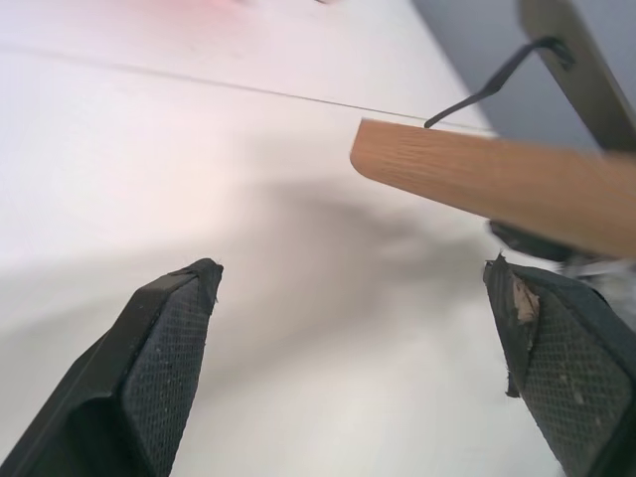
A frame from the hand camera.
The surface at [576, 294] has a depth from the camera of 0.073 meters.
The surface at [495, 290] has a depth from the camera of 0.096 meters.
The surface at [556, 397] has a depth from the camera of 0.072 meters.
The surface at [436, 170] has a depth from the camera of 0.168 meters.
The surface at [434, 163] has a depth from the camera of 0.168 meters.
The surface at [186, 326] has a depth from the camera of 0.081 meters.
